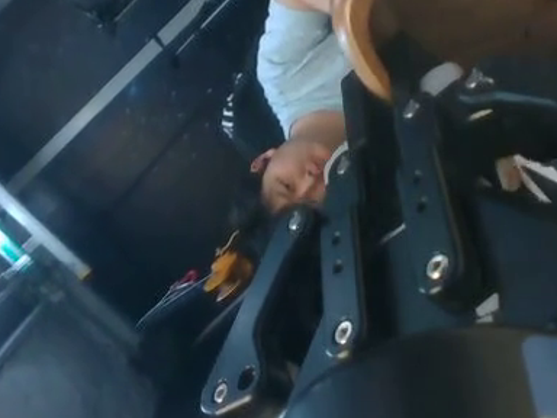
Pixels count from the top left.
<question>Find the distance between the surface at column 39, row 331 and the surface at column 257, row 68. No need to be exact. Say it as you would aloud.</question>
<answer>Two hundred twenty-four centimetres.</answer>
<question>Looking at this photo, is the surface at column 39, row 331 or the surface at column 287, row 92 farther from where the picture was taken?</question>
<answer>The surface at column 39, row 331.</answer>
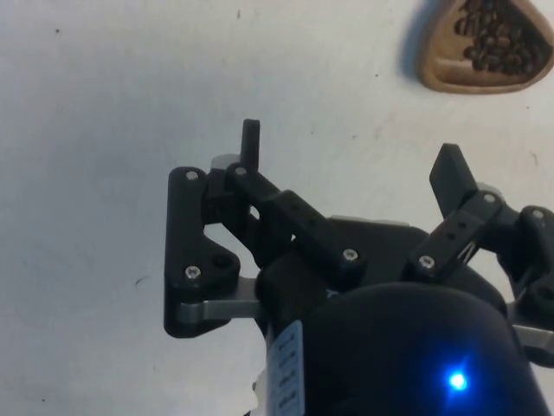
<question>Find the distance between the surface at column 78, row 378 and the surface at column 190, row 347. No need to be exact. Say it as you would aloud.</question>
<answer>Thirteen centimetres.</answer>
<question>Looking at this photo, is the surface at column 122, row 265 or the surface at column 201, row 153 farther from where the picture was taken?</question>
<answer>The surface at column 122, row 265.</answer>
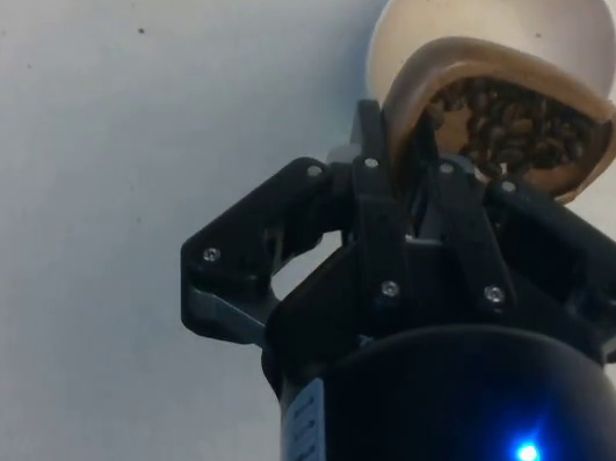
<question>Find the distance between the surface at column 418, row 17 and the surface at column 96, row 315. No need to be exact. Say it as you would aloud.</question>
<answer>Twenty-nine centimetres.</answer>
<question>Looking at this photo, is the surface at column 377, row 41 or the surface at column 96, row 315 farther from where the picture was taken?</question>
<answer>The surface at column 96, row 315.</answer>
